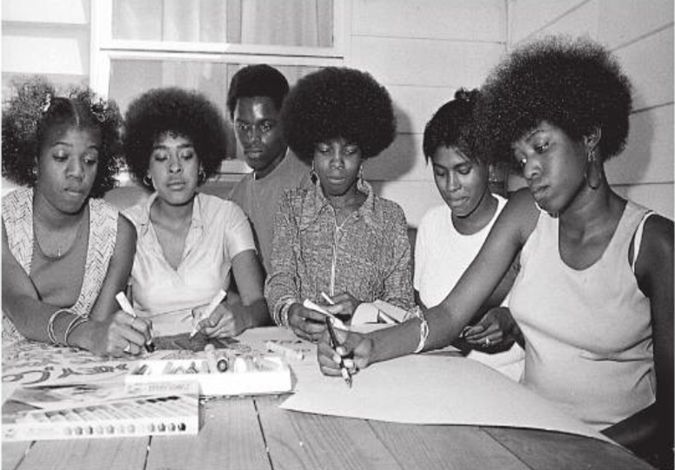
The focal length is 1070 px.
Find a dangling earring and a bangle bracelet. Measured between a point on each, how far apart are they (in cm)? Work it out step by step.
Dangling earring: at (593, 171), depth: about 189.5 cm
Bangle bracelet: at (422, 330), depth: about 188.2 cm
Difference in the image plane: about 41.4 cm
Depth difference = 189.5 - 188.2 = 1.3 cm
Total distance = sqrt(difference in the image plane^2 + depth difference^2) = sqrt(41.4^2 + 1.3^2) = 41.4 cm
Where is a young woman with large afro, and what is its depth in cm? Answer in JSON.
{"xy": [566, 248], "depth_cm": 192.8}
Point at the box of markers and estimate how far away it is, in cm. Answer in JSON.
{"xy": [219, 374], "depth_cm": 158.2}
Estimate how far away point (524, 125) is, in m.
1.919
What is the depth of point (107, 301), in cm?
218.5
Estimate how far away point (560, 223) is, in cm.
195.0
